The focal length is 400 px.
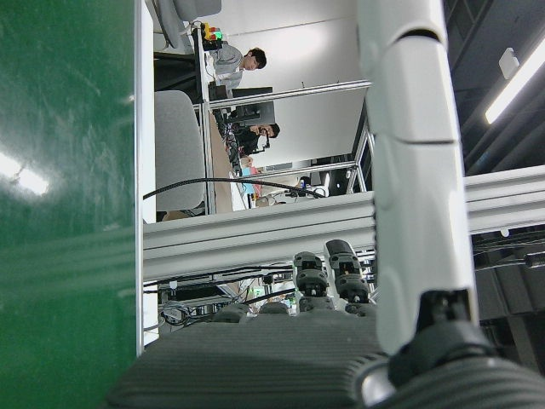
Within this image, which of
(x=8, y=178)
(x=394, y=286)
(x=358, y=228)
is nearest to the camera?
(x=394, y=286)

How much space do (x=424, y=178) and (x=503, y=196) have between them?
1.446 feet

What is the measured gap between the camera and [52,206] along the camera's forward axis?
0.199 m

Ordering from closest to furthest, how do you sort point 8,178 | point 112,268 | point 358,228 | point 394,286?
point 394,286 < point 8,178 < point 112,268 < point 358,228

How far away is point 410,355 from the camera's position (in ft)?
0.193

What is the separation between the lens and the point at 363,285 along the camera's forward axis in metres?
0.215

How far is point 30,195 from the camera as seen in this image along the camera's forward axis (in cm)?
18.2

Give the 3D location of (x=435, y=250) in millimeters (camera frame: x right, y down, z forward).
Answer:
(25, 7, 61)

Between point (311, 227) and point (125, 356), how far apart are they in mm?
245

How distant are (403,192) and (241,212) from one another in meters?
0.394

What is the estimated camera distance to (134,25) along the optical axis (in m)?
0.366

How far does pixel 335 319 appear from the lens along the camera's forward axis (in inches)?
3.57

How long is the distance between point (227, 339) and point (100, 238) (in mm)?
192

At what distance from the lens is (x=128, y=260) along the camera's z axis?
0.942ft

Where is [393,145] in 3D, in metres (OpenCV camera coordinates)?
(0.020, -0.010, 0.067)

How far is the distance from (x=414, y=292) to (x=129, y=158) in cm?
29.0

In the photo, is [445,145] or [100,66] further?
[100,66]

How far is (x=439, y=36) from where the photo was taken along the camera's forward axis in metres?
0.070

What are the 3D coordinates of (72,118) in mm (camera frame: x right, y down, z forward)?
(-117, -51, 229)

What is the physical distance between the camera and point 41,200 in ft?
0.625

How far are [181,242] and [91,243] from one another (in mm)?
216

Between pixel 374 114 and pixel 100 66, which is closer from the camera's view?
pixel 374 114

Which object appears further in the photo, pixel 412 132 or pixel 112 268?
pixel 112 268
